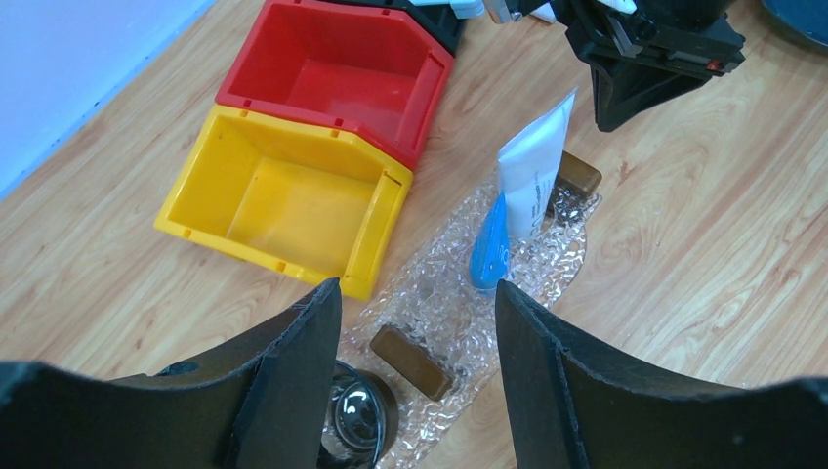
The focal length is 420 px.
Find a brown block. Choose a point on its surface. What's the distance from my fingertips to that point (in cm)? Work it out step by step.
Where the fingertips would meet: pixel (417, 288), depth ~ 14.9 cm
Brown block: pixel (397, 351), depth ~ 27.7 cm
Ahead = object depth - fingertip depth = 27.7 - 14.9 = 12.8 cm
Right of the fingertips ~ -1.4 cm
Down from the fingertips ~ 5.7 cm
Straight-line distance = sqrt(ahead**2 + right**2 + down**2) = sqrt(12.8**2 + (-1.4)**2 + 5.7**2) = 14.1 cm
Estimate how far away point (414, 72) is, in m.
0.420
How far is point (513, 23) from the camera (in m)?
0.431
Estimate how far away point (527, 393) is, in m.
0.104
